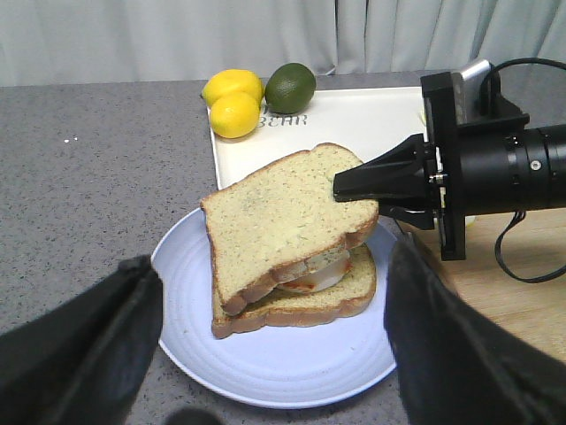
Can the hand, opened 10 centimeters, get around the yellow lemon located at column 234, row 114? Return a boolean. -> True
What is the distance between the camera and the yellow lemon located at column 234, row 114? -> 54.9 centimeters
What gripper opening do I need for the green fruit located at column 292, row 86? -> 6.2 centimeters
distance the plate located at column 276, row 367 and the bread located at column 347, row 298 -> 7.6 centimeters
